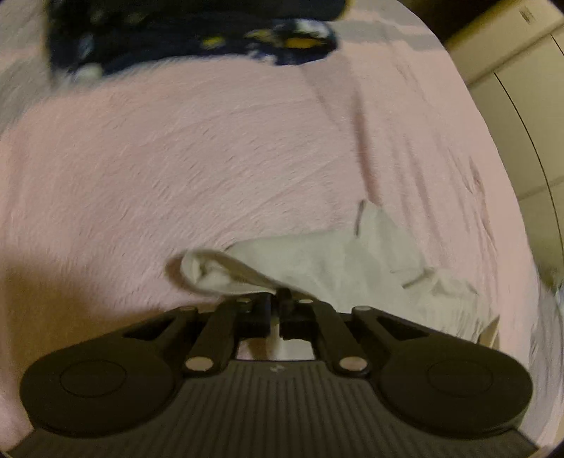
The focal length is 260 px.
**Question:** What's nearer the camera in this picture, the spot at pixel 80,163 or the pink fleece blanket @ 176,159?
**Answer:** the spot at pixel 80,163

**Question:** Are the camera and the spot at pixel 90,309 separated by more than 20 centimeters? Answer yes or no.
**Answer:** no

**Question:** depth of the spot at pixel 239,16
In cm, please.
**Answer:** 16.3 centimeters

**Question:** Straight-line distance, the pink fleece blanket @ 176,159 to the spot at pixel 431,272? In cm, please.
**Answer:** 27.6 centimeters

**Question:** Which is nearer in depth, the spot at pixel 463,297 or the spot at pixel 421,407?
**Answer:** the spot at pixel 421,407

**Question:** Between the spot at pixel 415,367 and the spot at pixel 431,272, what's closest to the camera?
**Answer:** the spot at pixel 415,367

